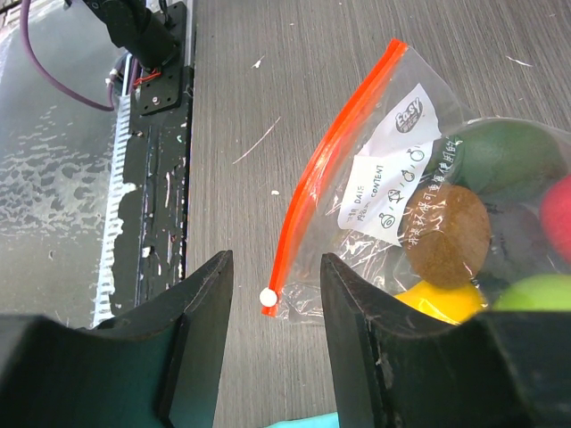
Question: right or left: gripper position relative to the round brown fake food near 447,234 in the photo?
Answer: left

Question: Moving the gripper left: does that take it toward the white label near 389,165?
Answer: no

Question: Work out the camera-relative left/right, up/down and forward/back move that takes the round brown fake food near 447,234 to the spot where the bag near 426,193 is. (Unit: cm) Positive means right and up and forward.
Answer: (-0.9, +2.6, +1.1)

